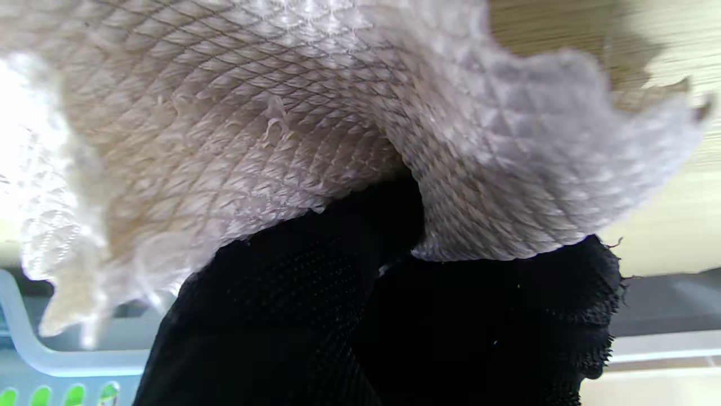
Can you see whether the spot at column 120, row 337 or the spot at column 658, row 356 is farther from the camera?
the spot at column 658, row 356

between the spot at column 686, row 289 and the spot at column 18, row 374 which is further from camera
the spot at column 686, row 289

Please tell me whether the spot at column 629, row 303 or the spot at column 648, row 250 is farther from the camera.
the spot at column 629, row 303

